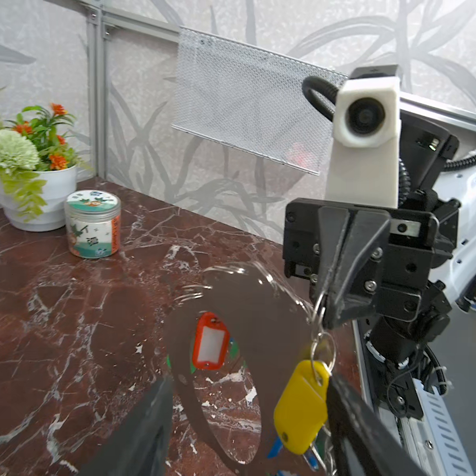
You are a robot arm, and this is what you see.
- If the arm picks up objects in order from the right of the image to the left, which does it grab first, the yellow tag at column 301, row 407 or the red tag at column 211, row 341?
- The yellow tag.
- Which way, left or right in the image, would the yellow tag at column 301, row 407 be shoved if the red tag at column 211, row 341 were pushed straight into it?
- Right.
